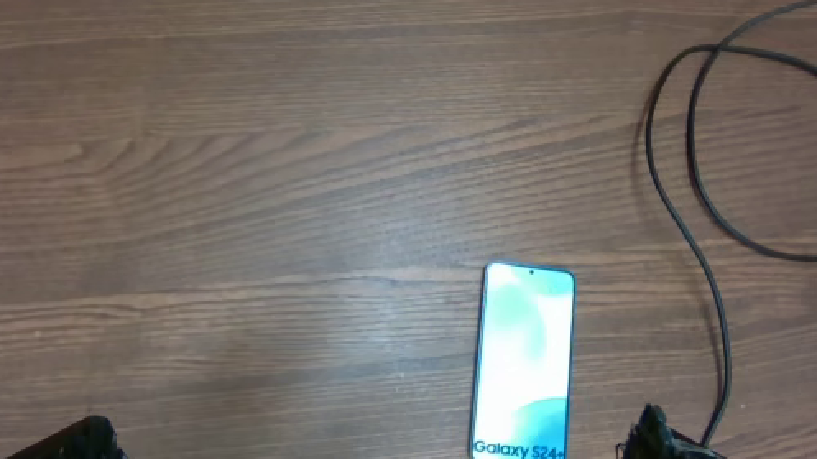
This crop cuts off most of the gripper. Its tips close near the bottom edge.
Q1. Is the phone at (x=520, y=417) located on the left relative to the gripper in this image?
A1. no

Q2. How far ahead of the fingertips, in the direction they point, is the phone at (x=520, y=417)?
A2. 24.7 cm

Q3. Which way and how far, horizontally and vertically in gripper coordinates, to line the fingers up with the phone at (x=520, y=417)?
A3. 10.8 cm to the right, then 21.9 cm down

